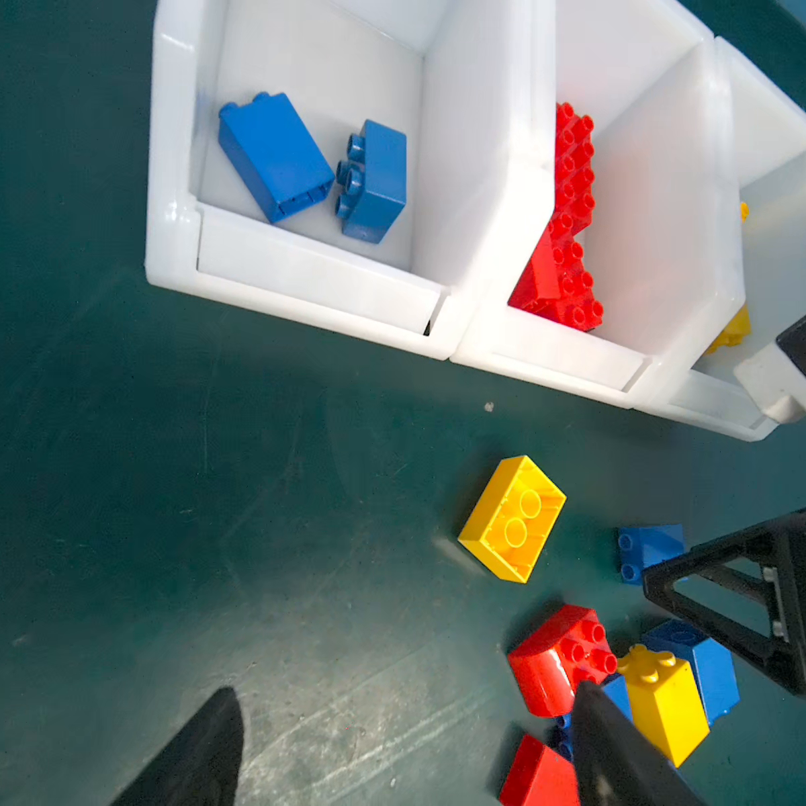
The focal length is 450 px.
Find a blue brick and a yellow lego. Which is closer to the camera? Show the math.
Blue brick: at (267, 144), depth ~ 18.7 cm
Yellow lego: at (518, 508), depth ~ 21.5 cm
Depths: 18.7 < 21.5
Answer: blue brick
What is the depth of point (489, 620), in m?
0.22
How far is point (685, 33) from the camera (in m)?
0.23
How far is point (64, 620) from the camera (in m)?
0.15
